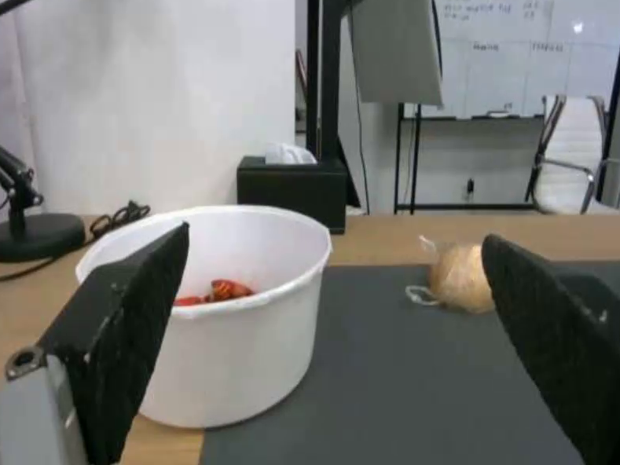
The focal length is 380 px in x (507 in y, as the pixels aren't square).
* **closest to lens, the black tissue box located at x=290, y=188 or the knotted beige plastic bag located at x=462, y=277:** The knotted beige plastic bag.
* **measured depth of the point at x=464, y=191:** 125 inches.
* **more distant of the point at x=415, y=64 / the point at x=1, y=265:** The point at x=415, y=64.
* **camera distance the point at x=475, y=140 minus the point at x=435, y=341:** 105 inches.
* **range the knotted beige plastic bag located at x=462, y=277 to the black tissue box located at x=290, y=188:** 13 inches.
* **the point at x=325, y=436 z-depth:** 12 inches.
